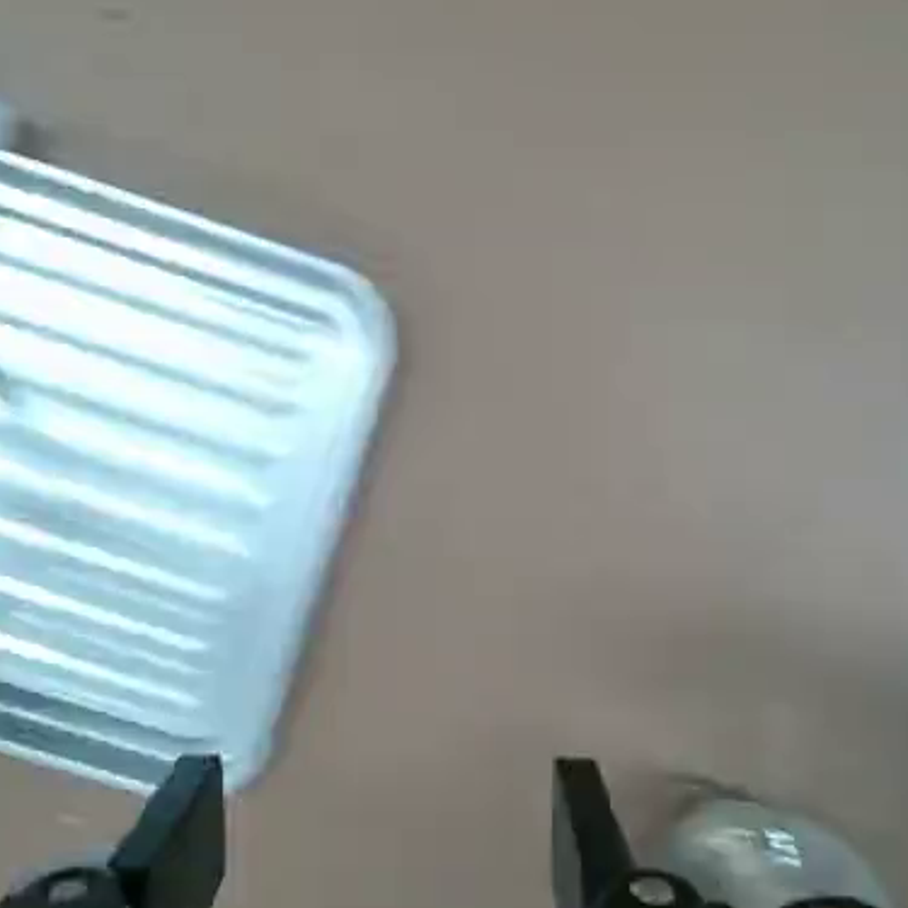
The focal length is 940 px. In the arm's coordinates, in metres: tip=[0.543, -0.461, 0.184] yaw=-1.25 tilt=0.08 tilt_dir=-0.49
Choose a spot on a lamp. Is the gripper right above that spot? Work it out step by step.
Lamp: at (751, 843)
Spot straight below the gripper: (395, 595)
Gap right in the picture ~ 0.130 m
Gap up in the picture ~ -0.091 m
Picture right, in the arm's axes = (cos(yaw), sin(yaw)) = (cos(-1.25), sin(-1.25)) = (0.315, -0.949)
Picture up, in the arm's axes = (-sin(yaw), cos(yaw)) = (0.949, 0.315)
Move = gap right * picture right + gap up * picture up = 0.130 * (0.315, -0.949) + (-0.091) * (0.949, 0.315) = (-0.045, -0.152) m
Goal = tip + move = (0.543, -0.461) + (-0.045, -0.152) = (0.498, -0.613) m
Distance to move = sqrt((-0.045)**2 + (-0.152)**2) = 0.159 m
Lined up (within 0.02 m)? 0.159 >= 0.02, so no
